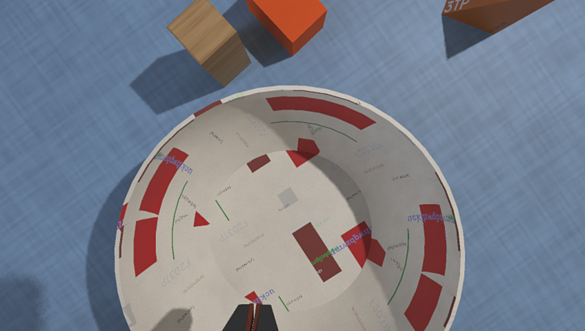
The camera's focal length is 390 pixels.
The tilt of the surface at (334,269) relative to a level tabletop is 0°.
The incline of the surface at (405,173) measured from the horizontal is 68°.
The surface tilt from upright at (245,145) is 35°.
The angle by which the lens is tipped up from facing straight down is 3°.
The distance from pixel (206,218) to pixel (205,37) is 10 cm.
